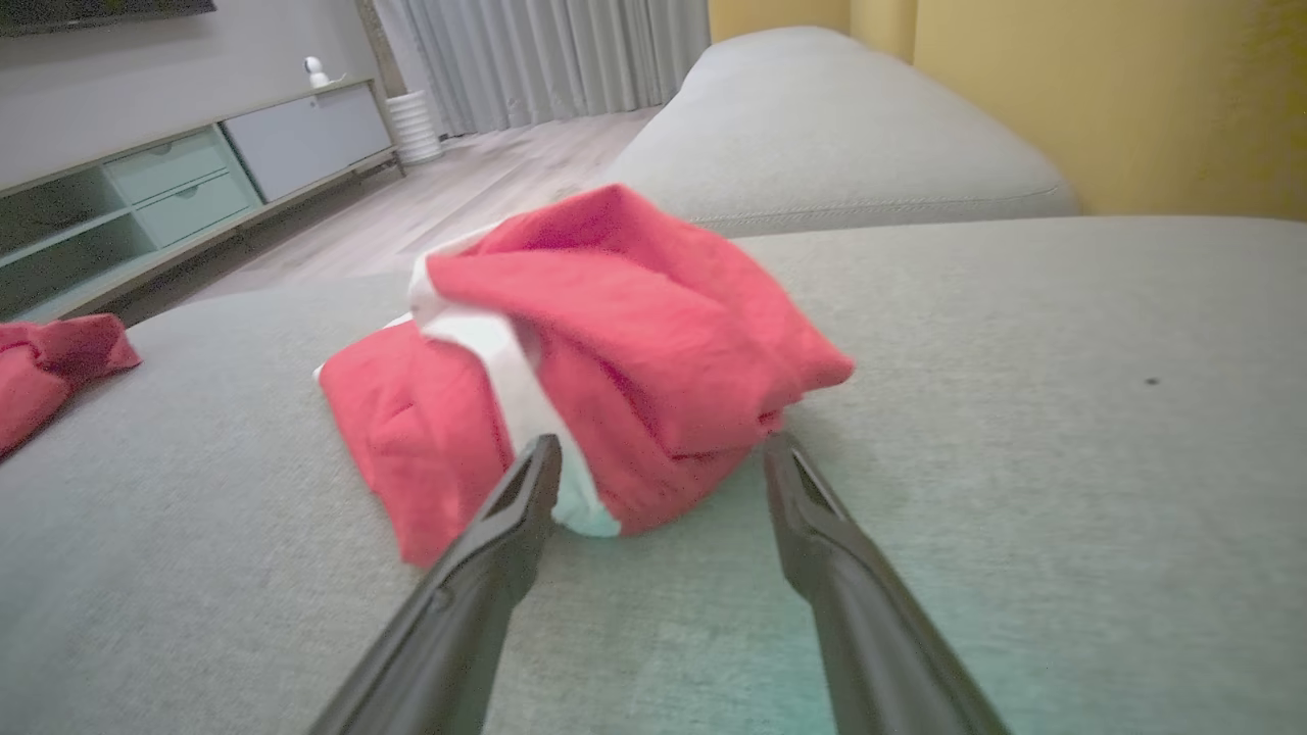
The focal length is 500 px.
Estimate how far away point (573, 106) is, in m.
3.418
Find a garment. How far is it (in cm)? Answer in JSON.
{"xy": [613, 358], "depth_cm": 13.6}
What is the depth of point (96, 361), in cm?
34.8
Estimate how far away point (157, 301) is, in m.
1.757
